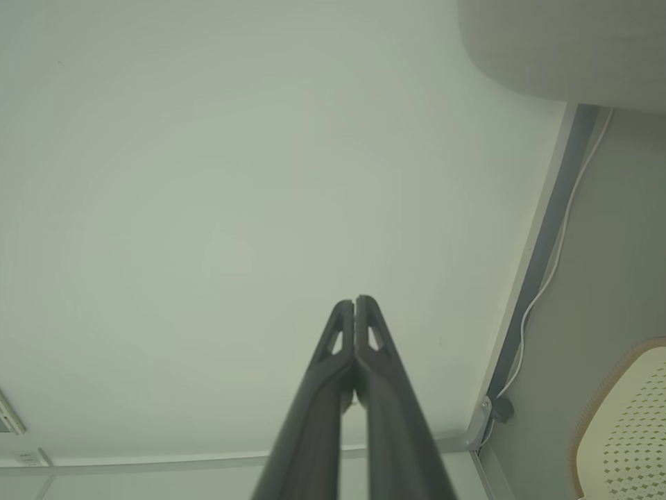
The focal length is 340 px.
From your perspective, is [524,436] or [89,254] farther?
[524,436]

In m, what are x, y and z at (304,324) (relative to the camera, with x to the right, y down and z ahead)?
(-0.064, 0.164, 0.752)

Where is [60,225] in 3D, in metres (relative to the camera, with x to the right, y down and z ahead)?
(-0.474, -0.043, 0.605)

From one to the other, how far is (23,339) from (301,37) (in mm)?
793

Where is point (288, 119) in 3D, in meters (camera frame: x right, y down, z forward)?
(-0.074, -0.212, 0.558)

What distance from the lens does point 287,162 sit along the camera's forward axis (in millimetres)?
591

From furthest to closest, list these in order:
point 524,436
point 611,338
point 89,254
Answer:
1. point 524,436
2. point 89,254
3. point 611,338

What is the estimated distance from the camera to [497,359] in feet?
2.759

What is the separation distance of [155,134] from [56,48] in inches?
6.54

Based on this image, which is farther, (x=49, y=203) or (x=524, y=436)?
(x=524, y=436)

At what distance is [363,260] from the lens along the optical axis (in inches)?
27.20

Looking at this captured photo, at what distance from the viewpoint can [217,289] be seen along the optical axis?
694 mm

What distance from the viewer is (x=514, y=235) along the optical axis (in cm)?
69.5

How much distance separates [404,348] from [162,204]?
60.0 centimetres

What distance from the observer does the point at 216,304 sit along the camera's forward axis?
709mm

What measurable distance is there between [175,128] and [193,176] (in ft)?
0.261

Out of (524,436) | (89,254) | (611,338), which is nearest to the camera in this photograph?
(611,338)

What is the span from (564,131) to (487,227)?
220 millimetres

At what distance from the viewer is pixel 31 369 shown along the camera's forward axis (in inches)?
29.17

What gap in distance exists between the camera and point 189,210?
0.615 m

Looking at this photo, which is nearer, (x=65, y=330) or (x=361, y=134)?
(x=361, y=134)

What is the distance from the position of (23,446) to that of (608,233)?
1373mm

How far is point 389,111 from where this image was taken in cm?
56.4
